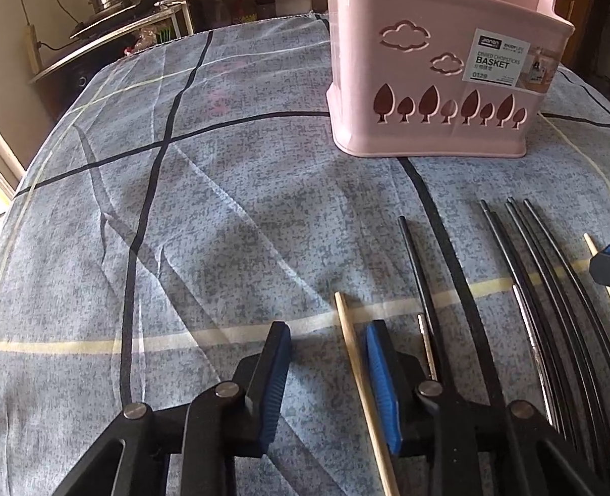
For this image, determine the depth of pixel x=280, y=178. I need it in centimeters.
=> 17.6 cm.
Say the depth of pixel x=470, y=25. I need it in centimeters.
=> 11.0 cm.
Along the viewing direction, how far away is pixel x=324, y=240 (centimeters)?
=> 15.1 cm.
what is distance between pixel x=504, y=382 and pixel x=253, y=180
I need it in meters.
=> 0.168 m.
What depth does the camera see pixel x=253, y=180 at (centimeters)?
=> 17.7 cm.
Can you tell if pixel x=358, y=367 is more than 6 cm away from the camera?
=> Yep.
